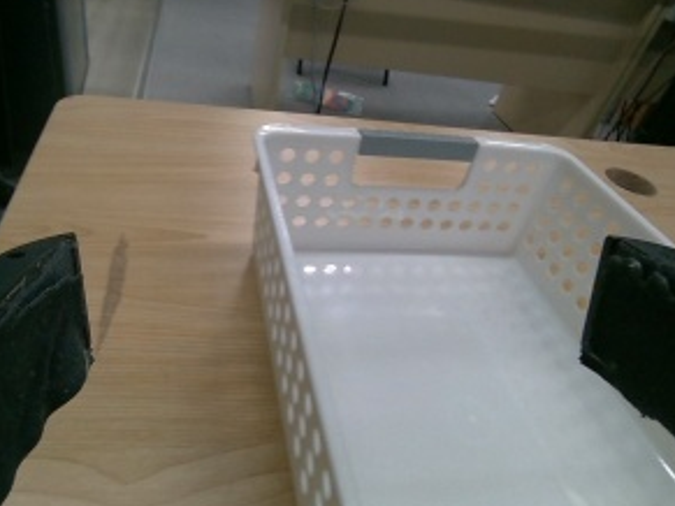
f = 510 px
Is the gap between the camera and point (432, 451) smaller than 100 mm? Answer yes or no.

no

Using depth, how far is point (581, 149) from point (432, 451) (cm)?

roughly 44.2 cm

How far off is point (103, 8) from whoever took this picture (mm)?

2467 mm.

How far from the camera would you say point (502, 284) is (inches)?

Its depth is about 14.0 in.

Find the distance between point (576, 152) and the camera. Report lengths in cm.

56.6 cm.

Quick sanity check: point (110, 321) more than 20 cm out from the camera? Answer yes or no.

yes

